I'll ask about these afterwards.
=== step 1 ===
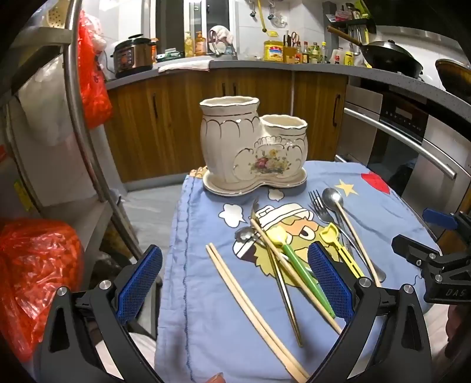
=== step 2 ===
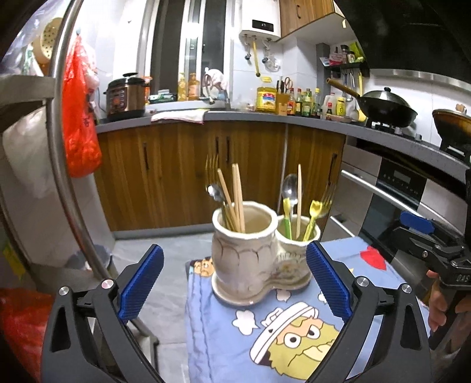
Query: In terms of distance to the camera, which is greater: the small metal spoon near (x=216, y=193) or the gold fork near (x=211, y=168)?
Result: the gold fork
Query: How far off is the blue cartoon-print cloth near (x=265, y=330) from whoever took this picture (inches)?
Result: 8.6 inches
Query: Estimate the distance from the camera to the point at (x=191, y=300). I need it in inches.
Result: 10.2 inches
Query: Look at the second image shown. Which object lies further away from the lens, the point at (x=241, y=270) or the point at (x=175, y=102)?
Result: the point at (x=175, y=102)
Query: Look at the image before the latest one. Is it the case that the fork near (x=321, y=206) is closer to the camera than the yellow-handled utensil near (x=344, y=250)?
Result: nope
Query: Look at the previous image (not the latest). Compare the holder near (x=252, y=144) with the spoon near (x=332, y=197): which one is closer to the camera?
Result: the holder
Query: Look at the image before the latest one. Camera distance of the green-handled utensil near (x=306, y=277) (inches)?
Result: 6.8 inches
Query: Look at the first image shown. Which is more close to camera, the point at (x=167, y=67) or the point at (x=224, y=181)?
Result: the point at (x=224, y=181)
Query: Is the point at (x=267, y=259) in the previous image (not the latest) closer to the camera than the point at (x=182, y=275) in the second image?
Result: yep
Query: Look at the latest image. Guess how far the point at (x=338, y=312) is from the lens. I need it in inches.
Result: 2.4 inches
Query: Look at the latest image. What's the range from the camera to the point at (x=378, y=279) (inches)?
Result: 10.7 inches
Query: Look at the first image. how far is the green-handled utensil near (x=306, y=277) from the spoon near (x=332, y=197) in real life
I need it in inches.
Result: 6.3 inches
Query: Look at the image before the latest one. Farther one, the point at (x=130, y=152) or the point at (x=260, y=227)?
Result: the point at (x=130, y=152)
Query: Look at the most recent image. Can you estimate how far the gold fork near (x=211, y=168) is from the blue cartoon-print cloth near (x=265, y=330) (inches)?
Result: 35.3 inches
